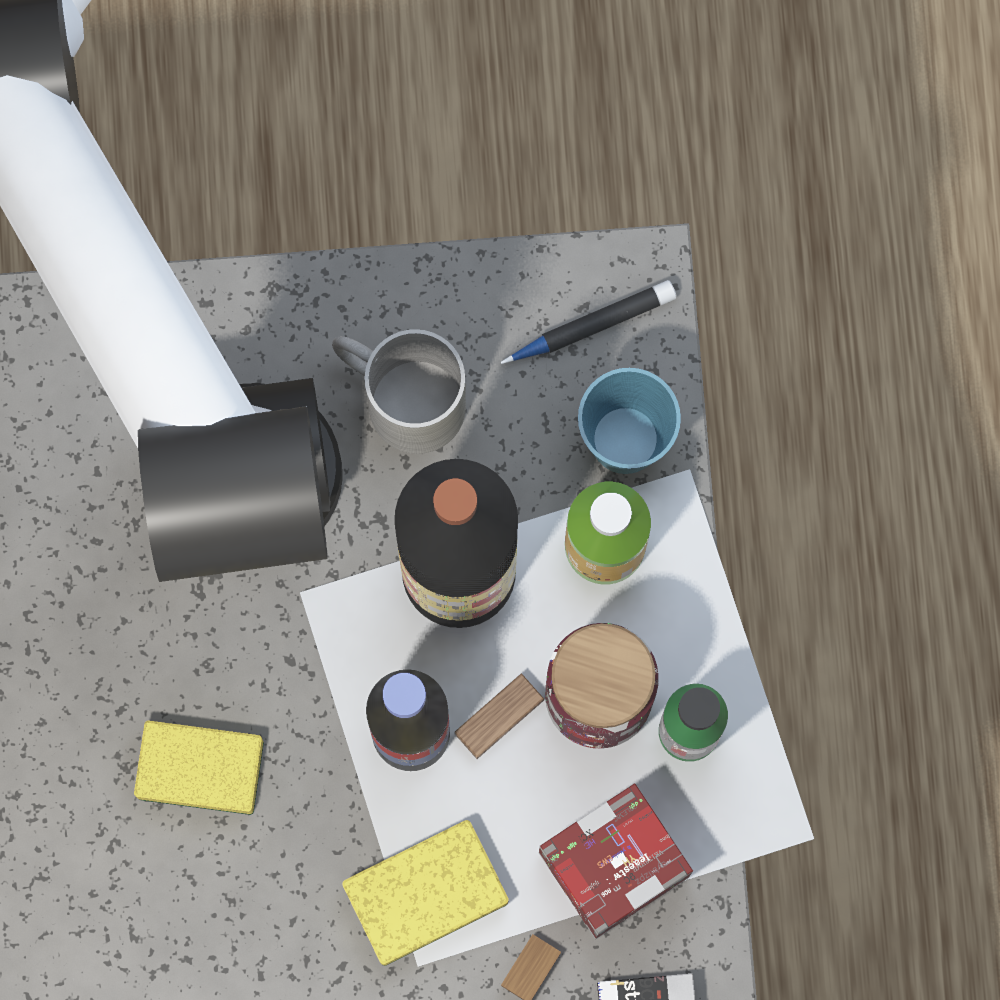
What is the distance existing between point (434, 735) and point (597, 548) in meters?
0.19

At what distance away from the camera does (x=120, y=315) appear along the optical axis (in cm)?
247.1

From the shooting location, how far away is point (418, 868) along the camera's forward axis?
2809 millimetres

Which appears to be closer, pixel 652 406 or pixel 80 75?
pixel 652 406

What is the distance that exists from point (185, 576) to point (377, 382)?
490 millimetres

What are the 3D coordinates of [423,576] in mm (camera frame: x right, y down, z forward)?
(-55, 55, 2667)

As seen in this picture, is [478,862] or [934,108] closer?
[478,862]

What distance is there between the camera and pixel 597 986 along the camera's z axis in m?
2.82

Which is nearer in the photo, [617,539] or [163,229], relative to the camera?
[617,539]

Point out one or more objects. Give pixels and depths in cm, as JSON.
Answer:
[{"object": "cup", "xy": [629, 419], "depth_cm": 289.8}]

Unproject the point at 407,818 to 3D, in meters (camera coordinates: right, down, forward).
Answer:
(-0.071, 0.243, 2.844)

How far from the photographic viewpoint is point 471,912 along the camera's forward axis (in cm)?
280.4

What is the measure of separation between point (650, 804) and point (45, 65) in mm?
738

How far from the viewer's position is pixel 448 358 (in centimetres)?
284.6

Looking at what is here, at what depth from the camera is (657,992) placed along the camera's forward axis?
9.178 feet

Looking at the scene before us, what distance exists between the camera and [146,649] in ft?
9.41

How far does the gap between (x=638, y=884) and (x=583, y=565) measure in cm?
24.5

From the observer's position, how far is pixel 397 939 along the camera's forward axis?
9.186ft
